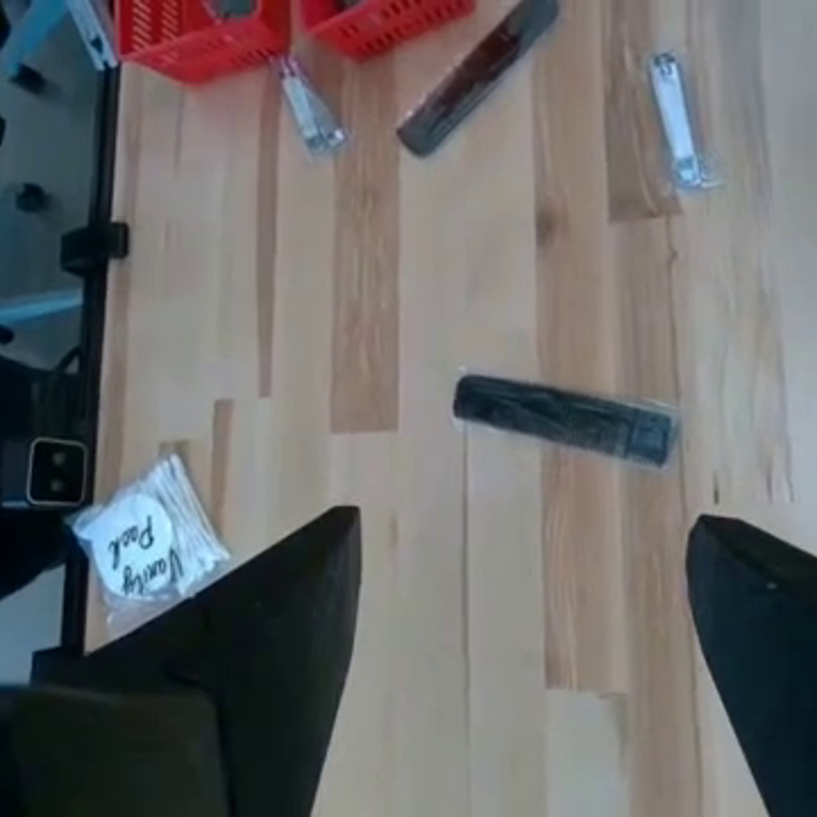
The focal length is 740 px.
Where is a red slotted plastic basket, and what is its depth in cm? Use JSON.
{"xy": [194, 46], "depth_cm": 48.3}
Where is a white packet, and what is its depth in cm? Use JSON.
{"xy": [153, 548], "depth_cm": 46.0}
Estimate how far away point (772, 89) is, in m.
0.41
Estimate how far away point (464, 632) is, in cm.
42.0
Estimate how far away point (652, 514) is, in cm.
39.7
